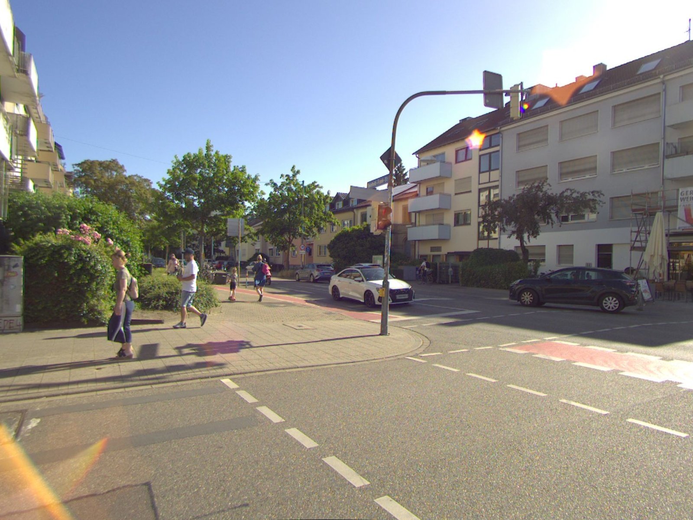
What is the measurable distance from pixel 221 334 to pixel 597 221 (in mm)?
27779

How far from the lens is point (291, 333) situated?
9.06m

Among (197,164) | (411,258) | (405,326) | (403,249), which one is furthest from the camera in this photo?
(403,249)

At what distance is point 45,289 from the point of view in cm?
832

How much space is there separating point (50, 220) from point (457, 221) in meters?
34.0

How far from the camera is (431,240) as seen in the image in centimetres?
4155

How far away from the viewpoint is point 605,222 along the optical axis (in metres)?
28.0

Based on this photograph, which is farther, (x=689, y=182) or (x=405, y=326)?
(x=689, y=182)

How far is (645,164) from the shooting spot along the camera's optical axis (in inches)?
1042

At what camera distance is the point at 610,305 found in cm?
1482

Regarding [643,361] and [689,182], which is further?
[689,182]

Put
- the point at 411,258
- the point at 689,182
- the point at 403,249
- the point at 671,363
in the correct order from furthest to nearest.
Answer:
the point at 403,249
the point at 411,258
the point at 689,182
the point at 671,363

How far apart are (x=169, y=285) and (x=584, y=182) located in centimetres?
2796

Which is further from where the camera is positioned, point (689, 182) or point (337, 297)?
point (689, 182)

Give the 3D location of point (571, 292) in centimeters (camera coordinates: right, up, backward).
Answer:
(796, -111, -1546)

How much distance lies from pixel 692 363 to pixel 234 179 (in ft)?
93.3

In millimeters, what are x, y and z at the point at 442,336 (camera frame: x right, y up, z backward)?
(2069, -1594, -9283)

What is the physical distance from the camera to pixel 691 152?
23265 millimetres

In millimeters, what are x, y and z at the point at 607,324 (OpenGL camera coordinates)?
(6405, -1539, -10788)

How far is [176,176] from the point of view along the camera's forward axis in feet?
95.9

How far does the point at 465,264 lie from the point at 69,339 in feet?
80.3

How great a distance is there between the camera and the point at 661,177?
25.5 metres

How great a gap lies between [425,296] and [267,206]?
97.7ft
